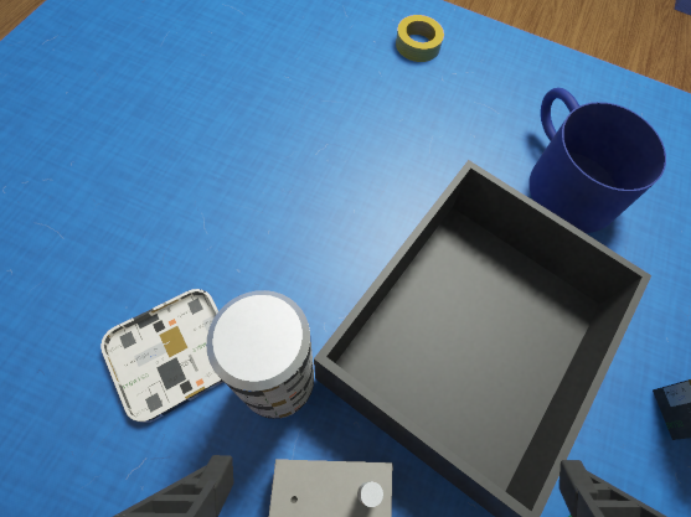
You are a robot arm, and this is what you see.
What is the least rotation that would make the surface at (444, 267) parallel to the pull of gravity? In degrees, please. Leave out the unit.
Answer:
90
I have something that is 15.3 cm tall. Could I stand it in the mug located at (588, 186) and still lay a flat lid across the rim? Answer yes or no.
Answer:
no
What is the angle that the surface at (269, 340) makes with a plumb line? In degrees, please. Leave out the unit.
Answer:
90
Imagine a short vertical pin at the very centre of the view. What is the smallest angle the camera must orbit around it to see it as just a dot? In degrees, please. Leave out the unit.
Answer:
23
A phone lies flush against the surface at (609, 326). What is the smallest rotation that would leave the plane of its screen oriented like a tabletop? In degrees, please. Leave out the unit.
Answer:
90
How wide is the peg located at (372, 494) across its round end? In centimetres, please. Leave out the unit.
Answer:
1.3
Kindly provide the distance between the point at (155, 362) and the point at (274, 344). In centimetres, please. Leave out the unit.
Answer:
16.6
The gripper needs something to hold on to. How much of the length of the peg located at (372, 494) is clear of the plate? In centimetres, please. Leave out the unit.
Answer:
3.4
